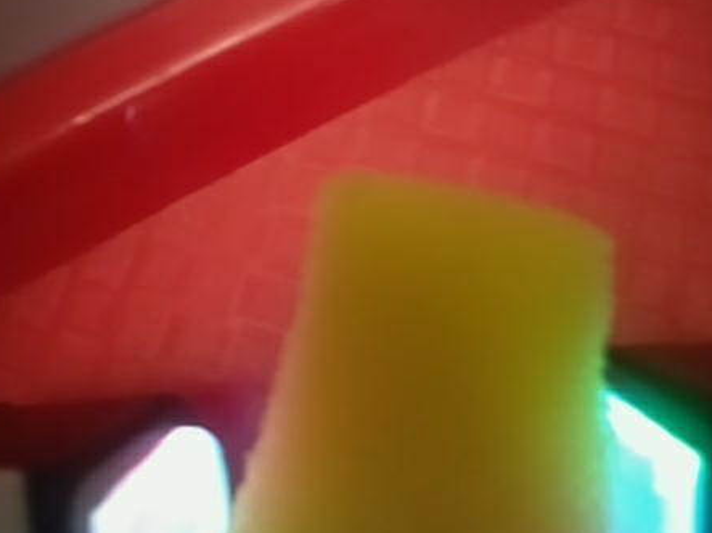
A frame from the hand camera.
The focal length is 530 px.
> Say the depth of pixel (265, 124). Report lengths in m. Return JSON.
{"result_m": 0.069}
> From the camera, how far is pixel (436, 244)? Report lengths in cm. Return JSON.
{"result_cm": 6.5}
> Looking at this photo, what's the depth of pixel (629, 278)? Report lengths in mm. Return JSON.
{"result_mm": 68}
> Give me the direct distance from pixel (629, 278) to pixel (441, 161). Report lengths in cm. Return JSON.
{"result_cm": 3.0}
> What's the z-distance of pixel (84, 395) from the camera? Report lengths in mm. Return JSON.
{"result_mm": 69}
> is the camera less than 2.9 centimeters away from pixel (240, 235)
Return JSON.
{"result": false}
